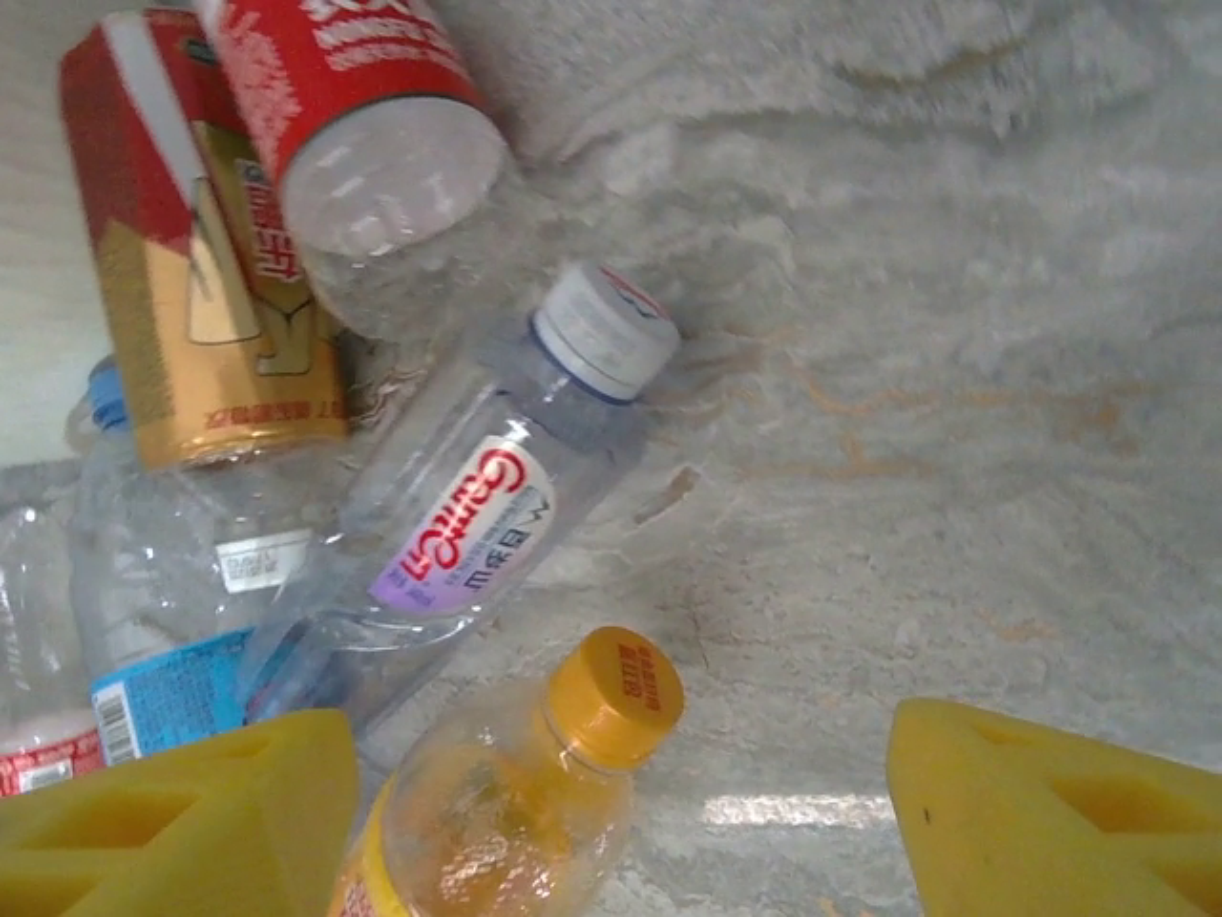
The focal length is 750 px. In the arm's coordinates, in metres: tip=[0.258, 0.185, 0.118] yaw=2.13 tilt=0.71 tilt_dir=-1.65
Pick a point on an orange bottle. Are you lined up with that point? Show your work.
Orange bottle: at (478, 841)
Where the gripper would land, going straight down: (863, 587)
Gap right in the picture ≈ -0.086 m
Gap up in the picture ≈ -0.068 m
Picture right, in the arm's axes = (cos(yaw), sin(yaw)) = (cos(2.13), sin(2.13)) = (-0.531, 0.848)
Picture up, in the arm's axes = (-sin(yaw), cos(yaw)) = (-0.848, -0.531)
Move = gap right × picture right + gap up × picture up = -0.086 × (-0.531, 0.848) + (-0.068) × (-0.848, -0.531) = (0.103, -0.037) m
Goal = tip + move = (0.258, 0.185) + (0.103, -0.037) = (0.361, 0.148) m
Length of the move = √(0.103² + (-0.037)²) = 0.109 m
Lined up (within 0.02 m)? 0.109 ≥ 0.02, so no
